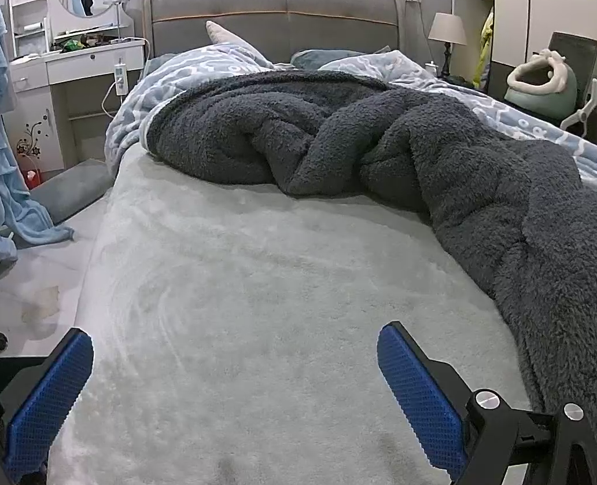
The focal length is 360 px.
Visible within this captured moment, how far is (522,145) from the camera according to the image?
47.1 centimetres

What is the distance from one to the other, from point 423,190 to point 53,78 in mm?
1631

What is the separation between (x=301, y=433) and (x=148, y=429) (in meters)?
0.103

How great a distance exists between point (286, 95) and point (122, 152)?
0.482 meters

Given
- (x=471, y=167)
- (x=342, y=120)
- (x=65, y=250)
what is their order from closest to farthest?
1. (x=471, y=167)
2. (x=342, y=120)
3. (x=65, y=250)

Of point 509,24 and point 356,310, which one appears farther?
point 509,24

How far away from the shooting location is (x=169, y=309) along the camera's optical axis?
306mm

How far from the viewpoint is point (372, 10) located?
5.742 feet

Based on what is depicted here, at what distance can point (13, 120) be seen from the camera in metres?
1.218

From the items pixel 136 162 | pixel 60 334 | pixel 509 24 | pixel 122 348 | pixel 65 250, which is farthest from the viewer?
pixel 509 24

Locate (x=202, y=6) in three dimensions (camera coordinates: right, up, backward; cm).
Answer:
(-42.9, 116.9, -142.9)

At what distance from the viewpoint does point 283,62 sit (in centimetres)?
171.2

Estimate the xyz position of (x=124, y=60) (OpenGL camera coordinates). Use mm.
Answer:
(-766, 835, -1323)

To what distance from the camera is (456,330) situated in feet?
1.000

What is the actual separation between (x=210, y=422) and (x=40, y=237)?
124.3cm

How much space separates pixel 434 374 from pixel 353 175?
0.449 metres

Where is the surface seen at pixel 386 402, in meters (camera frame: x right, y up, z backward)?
(0.069, -0.117, -0.240)

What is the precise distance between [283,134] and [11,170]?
3.826 feet

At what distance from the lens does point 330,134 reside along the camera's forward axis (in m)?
0.479

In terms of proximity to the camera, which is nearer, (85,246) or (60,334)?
(60,334)

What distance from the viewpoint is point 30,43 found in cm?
123.4

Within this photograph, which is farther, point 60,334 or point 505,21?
point 505,21

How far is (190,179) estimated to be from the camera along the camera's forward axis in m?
0.552
